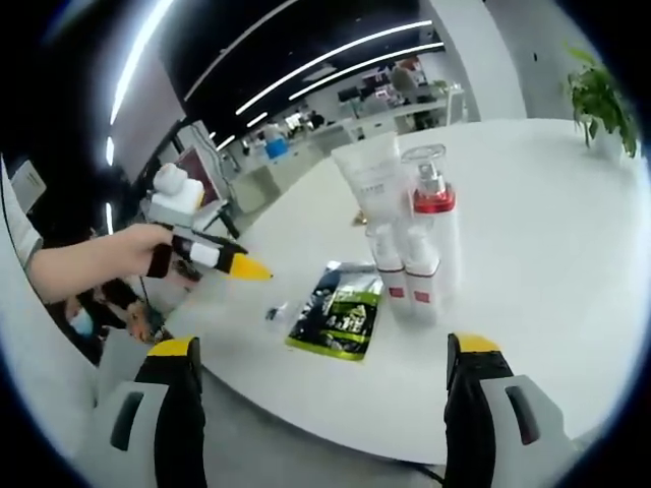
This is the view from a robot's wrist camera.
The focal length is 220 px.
From the lens, the point at column 407, row 243 is about 6 inches away.
From the lens, the upright bottles at column 412, row 244 is about 6 inches away.
From the lens, the point at column 346, row 381 is about 8 inches away.
